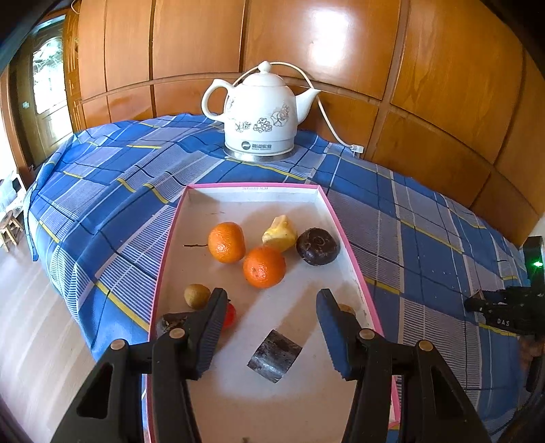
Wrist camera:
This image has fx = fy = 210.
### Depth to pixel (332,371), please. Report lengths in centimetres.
Around 15.0cm

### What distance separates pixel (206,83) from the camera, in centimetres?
Around 49.2cm

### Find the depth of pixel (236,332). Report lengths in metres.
Around 0.170m

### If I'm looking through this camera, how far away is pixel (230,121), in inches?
Around 13.7in

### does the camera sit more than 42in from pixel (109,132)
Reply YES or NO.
NO

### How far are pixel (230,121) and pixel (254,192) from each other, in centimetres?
Around 17.9cm

